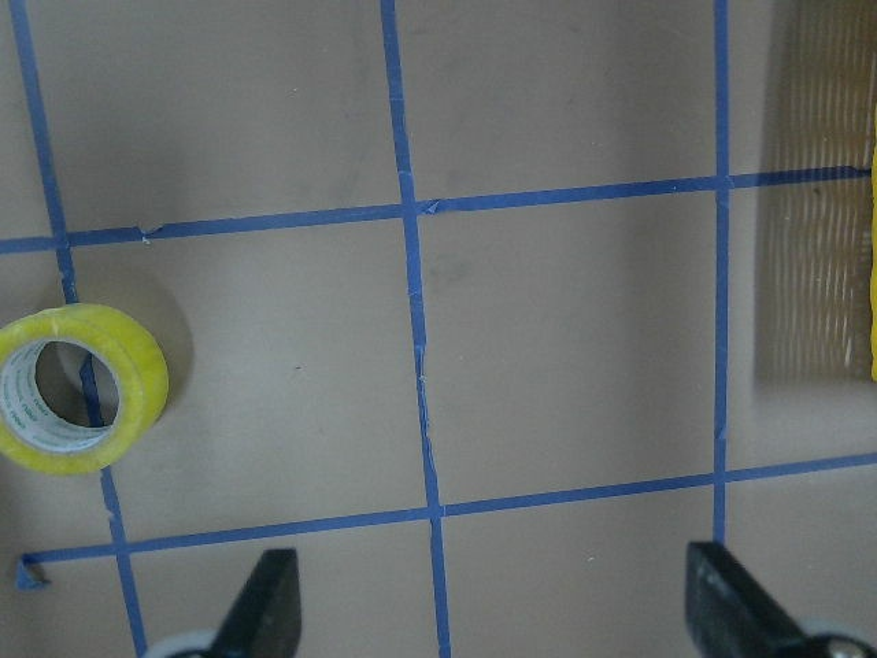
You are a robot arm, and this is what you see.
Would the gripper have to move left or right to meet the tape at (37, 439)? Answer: left
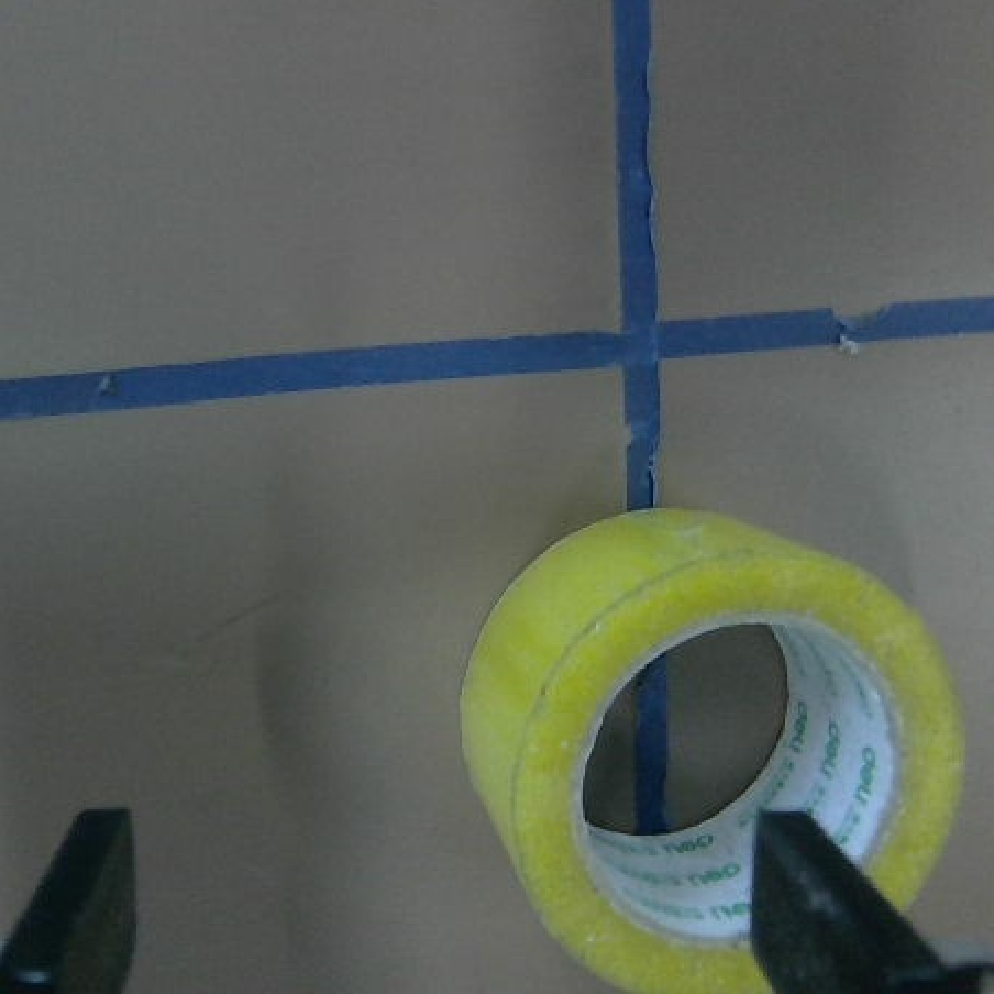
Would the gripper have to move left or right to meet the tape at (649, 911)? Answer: right
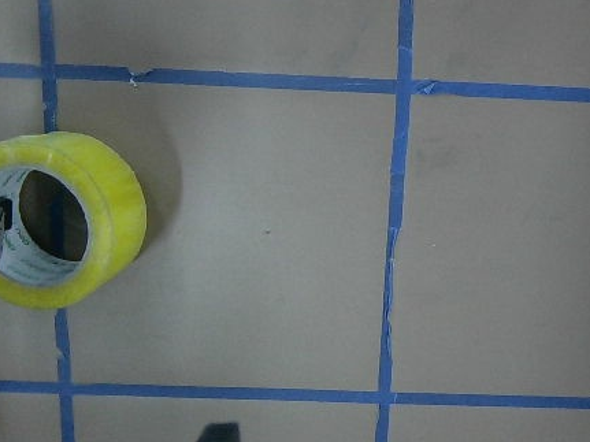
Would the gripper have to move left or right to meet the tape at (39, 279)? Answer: left
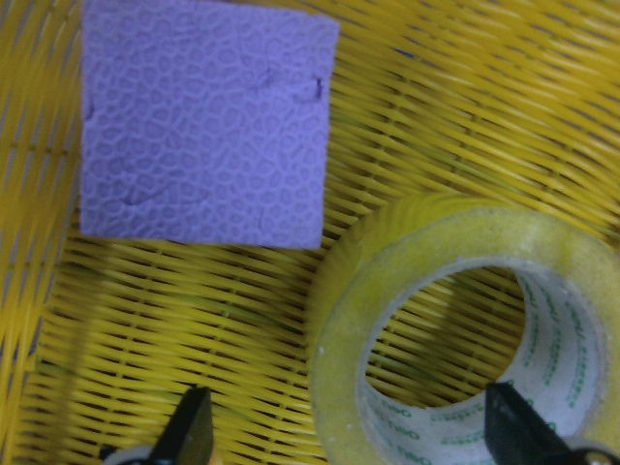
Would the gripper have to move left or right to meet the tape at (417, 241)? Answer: right
